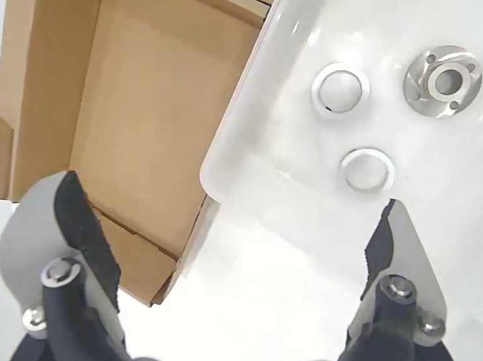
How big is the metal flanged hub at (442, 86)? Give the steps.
Physical size ~ 5.5 cm
Endpoints: (442, 46), (442, 116)
Size in the image = 116 - 46 = 70 px
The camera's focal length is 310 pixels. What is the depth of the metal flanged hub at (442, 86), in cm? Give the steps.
Distance = focal length * physical size / size in the image = 310 * 5.5 / 70 = 24.4 cm
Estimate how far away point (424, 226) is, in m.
0.284
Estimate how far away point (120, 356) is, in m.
0.069
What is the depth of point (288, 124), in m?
0.296
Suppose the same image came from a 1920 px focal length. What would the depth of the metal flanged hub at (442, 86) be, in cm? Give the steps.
Distance = focal length * physical size / size in the image = 1920 * 5.5 / 70 = 150.9 cm
